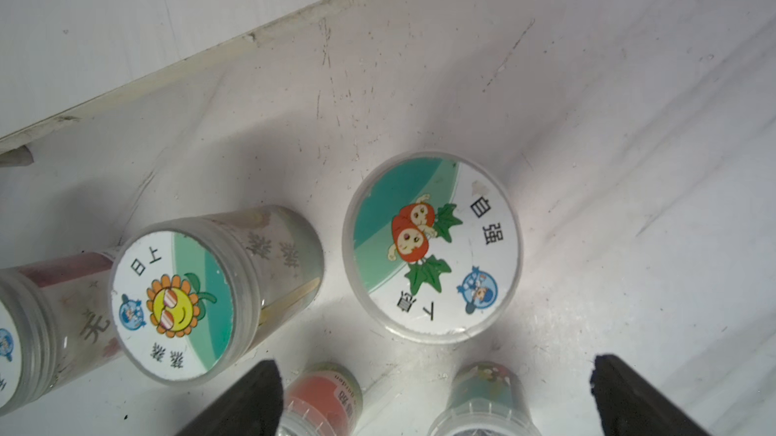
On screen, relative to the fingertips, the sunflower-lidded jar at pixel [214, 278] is higher.
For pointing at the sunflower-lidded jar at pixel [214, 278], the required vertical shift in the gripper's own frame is down.
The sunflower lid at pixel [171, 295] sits 6.9 in from the camera.
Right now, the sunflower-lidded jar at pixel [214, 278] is 5.3 in from the gripper tips.
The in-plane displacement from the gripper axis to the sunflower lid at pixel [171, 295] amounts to 5.5 in to the left and 1.5 in down.
